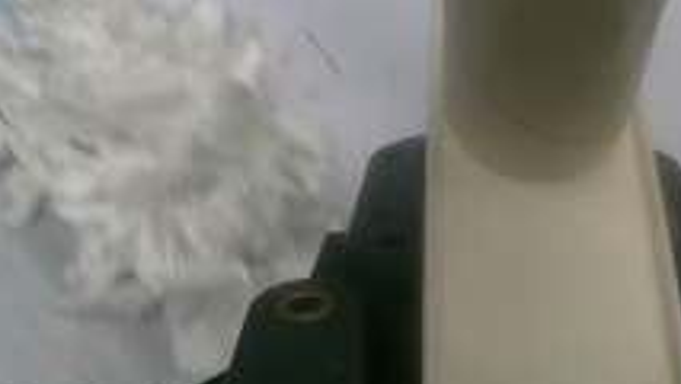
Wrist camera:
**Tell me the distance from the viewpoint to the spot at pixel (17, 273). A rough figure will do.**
Approximately 197mm

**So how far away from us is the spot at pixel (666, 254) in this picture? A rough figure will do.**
Approximately 75mm

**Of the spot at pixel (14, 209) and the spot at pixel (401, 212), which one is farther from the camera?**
The spot at pixel (14, 209)

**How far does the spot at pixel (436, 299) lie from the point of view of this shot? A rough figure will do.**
Approximately 77mm

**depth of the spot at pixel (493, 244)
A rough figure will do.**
Approximately 80mm

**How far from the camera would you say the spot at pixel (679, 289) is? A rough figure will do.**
Approximately 75mm

